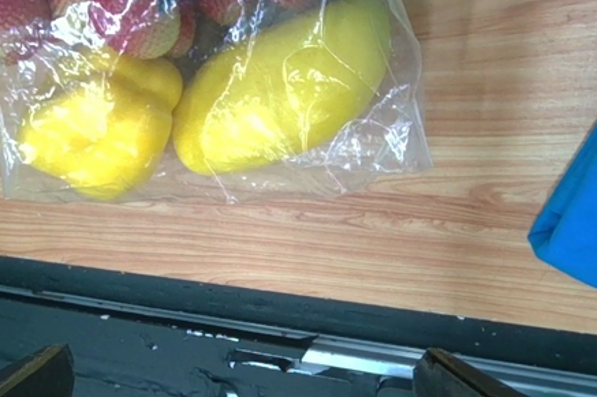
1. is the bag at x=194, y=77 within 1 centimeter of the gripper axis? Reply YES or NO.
NO
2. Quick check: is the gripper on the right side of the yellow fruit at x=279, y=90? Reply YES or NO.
NO
